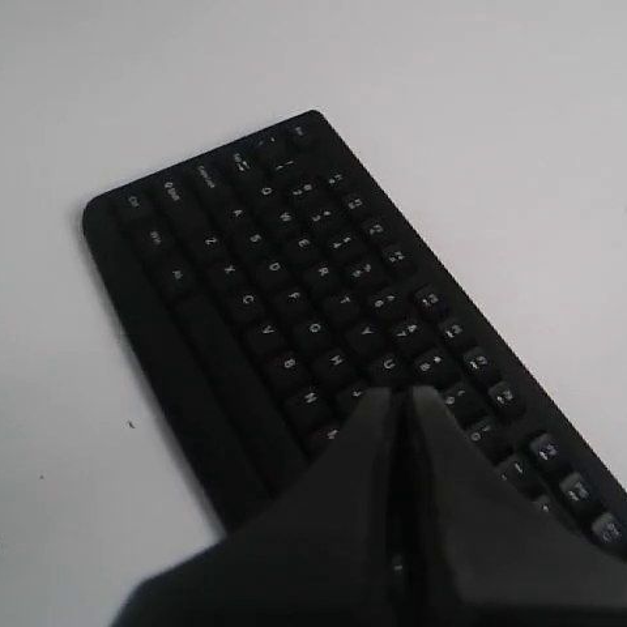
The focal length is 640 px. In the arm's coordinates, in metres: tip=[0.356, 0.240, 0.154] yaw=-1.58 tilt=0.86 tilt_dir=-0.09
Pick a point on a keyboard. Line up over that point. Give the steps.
Keyboard: pixel (274, 288)
Spot straight below the gripper: (348, 562)
Error right in the image ~ -0.040 m
Error up in the image ~ 0.119 m
Image right, in the arm's axes = (cos(yaw), sin(yaw)) = (cos(-1.58), sin(-1.58)) = (-0.009, -1.000)
Image up, in the arm's axes = (-sin(yaw), cos(yaw)) = (1.000, -0.009)
Move = error right * image right + error up * image up = -0.040 * (-0.009, -1.000) + 0.119 * (1.000, -0.009) = (0.119, 0.039) m
New position = tip + move = (0.356, 0.240) + (0.119, 0.039) = (0.475, 0.279) m
Length of the move = sqrt(0.119**2 + 0.039**2) = 0.125 m
Lined up before the move (within 0.02 m)? 0.125 >= 0.02, so no
